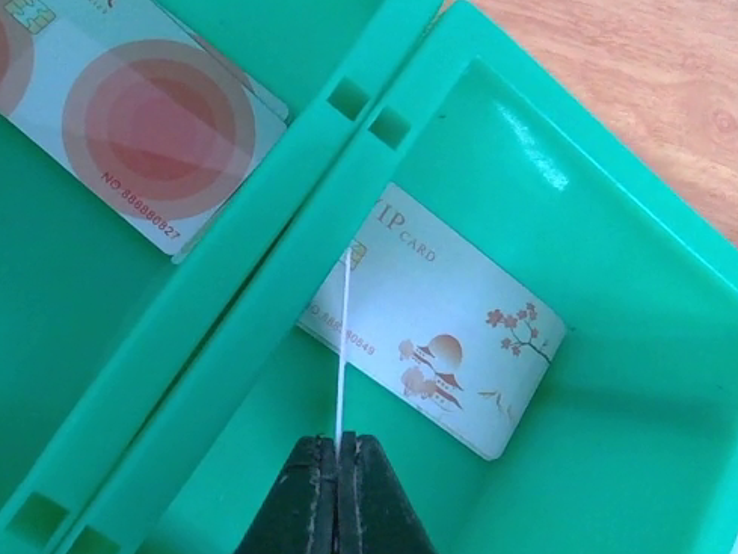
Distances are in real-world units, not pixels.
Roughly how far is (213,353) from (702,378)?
12.8cm

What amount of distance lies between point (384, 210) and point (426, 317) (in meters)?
0.037

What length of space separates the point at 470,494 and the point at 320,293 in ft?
0.276

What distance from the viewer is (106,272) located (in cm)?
16.7

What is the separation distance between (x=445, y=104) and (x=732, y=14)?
0.662ft

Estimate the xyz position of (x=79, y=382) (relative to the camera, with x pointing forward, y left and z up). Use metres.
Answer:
(0.162, 0.082, -0.030)

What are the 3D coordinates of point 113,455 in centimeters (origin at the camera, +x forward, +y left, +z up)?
(9.6, 4.2, -2.9)

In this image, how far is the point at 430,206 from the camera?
19.5cm

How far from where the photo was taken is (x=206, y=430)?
10.1 centimetres

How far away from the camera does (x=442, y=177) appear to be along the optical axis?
0.579 feet

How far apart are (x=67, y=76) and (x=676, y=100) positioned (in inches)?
9.18

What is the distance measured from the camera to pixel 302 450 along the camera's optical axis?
0.087 m

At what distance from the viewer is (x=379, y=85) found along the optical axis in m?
0.120

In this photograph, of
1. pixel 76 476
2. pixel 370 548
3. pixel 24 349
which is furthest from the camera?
pixel 24 349

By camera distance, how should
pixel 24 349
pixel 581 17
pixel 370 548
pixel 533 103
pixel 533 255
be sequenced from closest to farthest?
pixel 370 548 → pixel 533 103 → pixel 24 349 → pixel 533 255 → pixel 581 17

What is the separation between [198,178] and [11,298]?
62mm

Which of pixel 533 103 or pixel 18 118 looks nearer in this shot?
pixel 533 103

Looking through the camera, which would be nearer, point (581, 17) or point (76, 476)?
point (76, 476)

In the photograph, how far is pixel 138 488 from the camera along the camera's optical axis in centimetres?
9.5

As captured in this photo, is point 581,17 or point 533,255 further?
point 581,17

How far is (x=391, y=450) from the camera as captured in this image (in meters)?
0.190

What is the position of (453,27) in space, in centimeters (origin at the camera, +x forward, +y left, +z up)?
(12.6, -1.8, 5.3)

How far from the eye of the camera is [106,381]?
96mm
